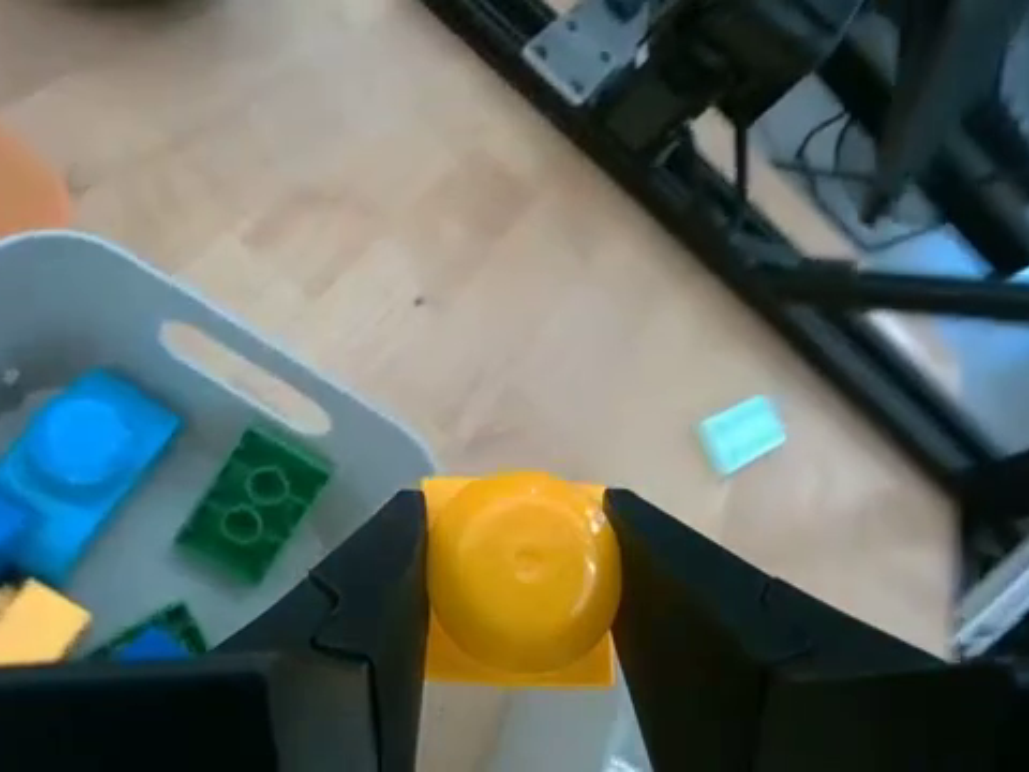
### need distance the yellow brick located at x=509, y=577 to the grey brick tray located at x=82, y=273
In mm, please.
159

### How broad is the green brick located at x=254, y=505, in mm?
29

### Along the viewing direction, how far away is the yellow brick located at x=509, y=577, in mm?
88

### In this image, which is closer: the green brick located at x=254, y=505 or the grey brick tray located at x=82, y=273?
grey brick tray

